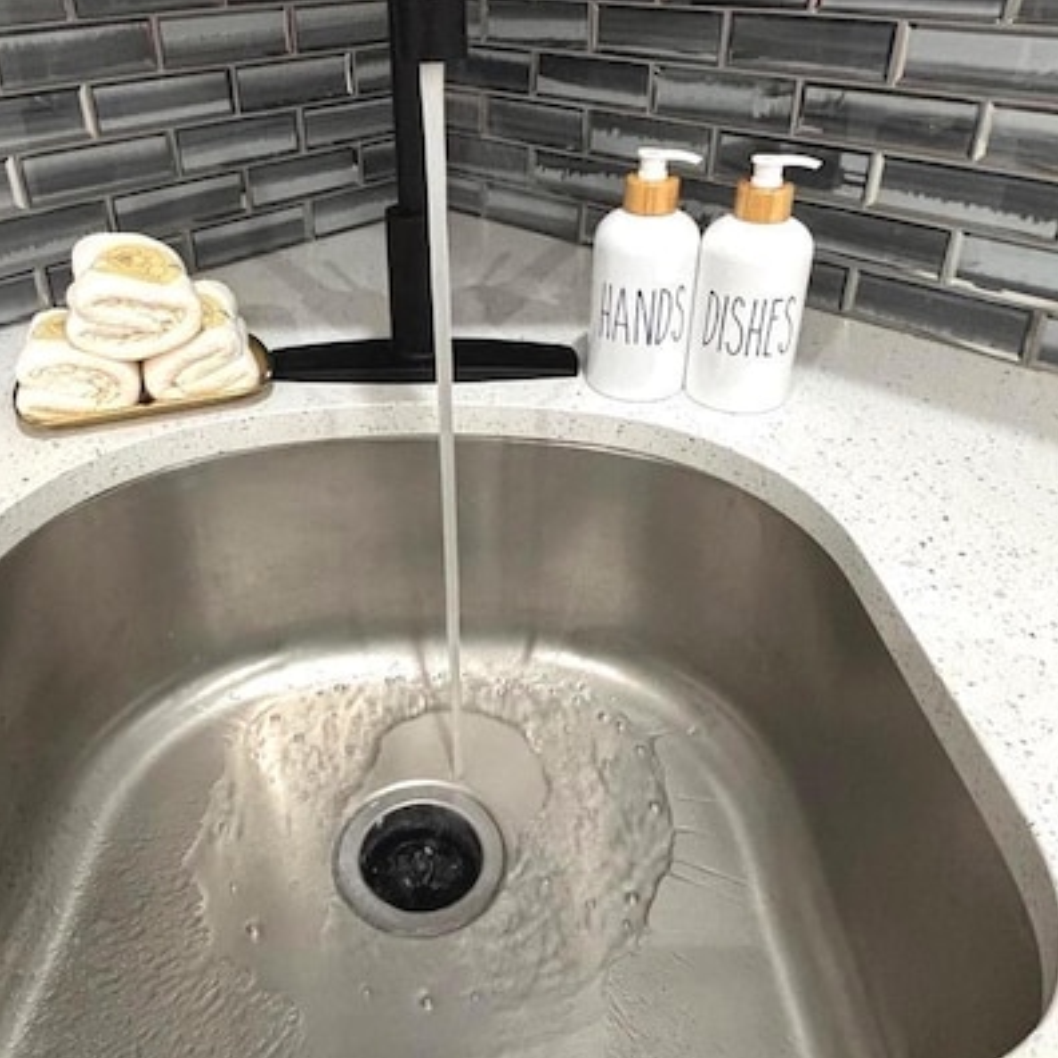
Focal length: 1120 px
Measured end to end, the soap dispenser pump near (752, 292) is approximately 18.6 centimeters.
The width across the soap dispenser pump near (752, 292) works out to 7.6 centimeters.
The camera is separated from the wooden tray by 83.7 centimeters.
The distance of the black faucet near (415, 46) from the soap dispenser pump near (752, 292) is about 28.9 centimeters.
